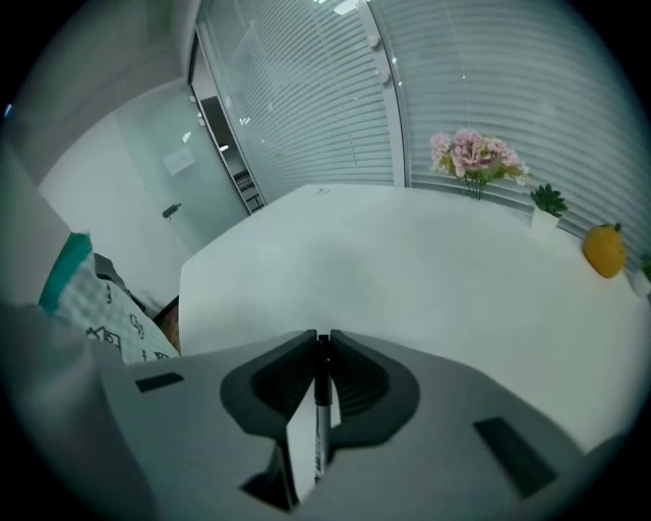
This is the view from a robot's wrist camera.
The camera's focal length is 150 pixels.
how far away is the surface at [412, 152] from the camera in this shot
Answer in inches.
About 12.2 in.
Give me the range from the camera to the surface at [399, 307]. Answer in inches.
About 6.3 in.
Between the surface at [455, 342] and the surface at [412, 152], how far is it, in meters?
About 0.408 m.
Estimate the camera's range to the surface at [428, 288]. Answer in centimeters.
About 16.3 cm.
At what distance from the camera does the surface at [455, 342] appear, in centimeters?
About 11.2 cm.
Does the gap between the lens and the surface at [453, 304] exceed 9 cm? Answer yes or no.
Yes.
